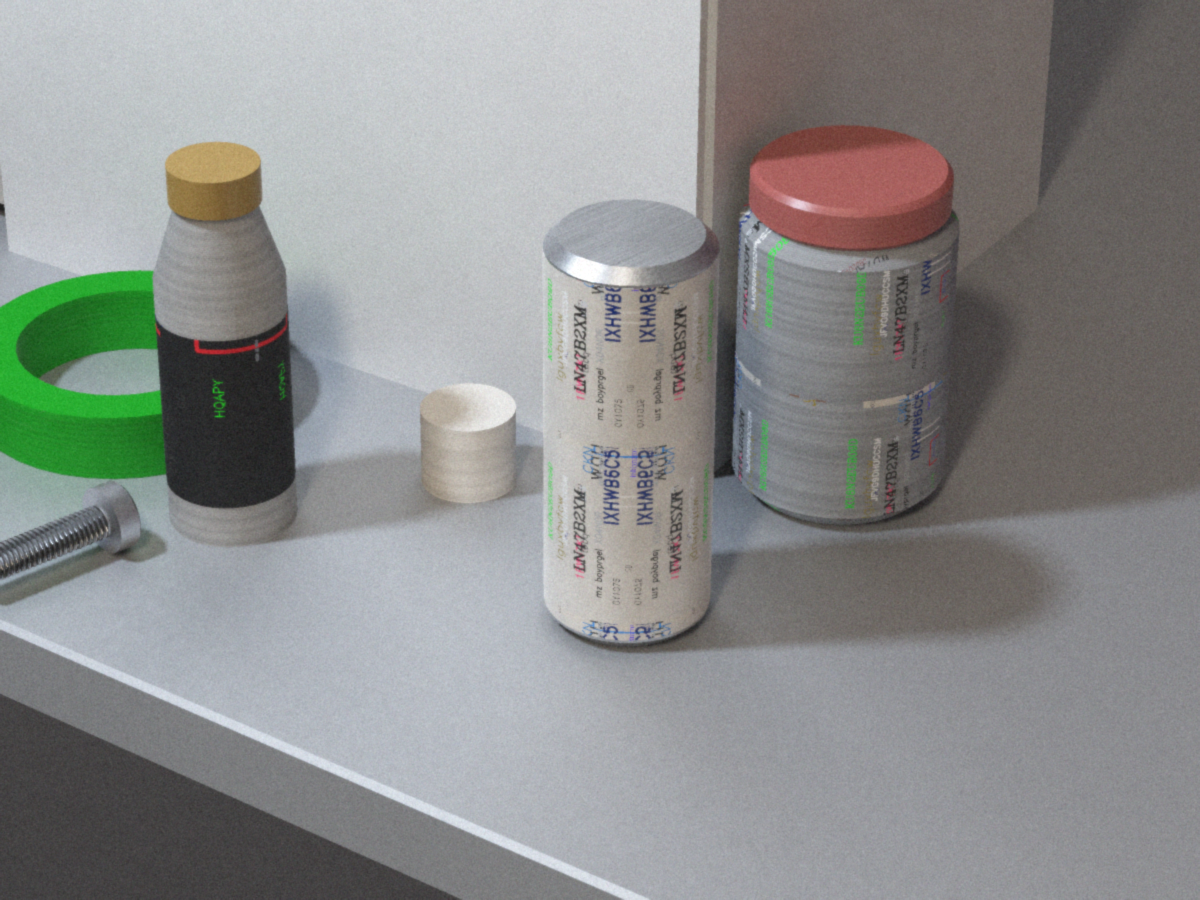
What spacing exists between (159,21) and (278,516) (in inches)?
7.78

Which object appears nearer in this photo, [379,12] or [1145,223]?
[379,12]

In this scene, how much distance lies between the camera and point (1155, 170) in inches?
53.23

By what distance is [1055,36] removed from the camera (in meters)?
1.467

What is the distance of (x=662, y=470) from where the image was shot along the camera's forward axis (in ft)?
3.345

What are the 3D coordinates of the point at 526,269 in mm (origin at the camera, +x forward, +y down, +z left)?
(1141, -61, 25)

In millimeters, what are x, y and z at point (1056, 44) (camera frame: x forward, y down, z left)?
(1459, -176, -198)

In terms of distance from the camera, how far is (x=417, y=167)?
1.149 meters

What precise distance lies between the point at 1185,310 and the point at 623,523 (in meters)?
0.315

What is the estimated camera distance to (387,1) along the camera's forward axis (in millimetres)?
1124

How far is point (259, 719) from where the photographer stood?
102.0 cm

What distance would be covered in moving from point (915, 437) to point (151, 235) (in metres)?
0.310

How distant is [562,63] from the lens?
3.588 feet

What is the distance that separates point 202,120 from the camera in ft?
3.927

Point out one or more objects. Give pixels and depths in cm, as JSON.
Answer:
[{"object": "can", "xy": [629, 420], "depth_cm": 100.9}, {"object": "cylinder", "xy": [468, 443], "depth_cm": 111.7}]

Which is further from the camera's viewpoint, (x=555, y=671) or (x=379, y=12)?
(x=379, y=12)

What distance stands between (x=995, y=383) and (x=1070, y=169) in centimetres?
18.2

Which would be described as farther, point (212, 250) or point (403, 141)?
point (403, 141)
